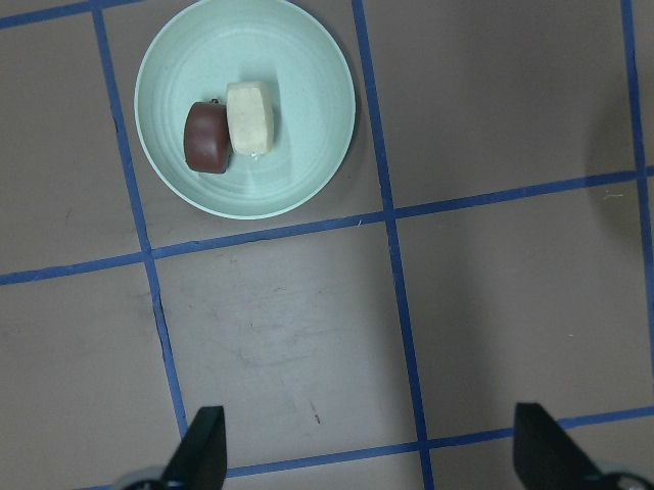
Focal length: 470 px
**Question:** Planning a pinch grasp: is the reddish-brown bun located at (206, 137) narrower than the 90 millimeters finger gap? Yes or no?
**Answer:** Yes

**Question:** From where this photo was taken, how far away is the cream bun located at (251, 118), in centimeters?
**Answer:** 40.6 centimeters

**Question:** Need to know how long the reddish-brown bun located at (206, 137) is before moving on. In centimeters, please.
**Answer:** 6.2 centimeters

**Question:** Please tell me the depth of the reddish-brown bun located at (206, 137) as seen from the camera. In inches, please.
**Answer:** 16.2 inches

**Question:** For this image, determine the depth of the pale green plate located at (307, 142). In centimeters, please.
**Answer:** 44.9 centimeters

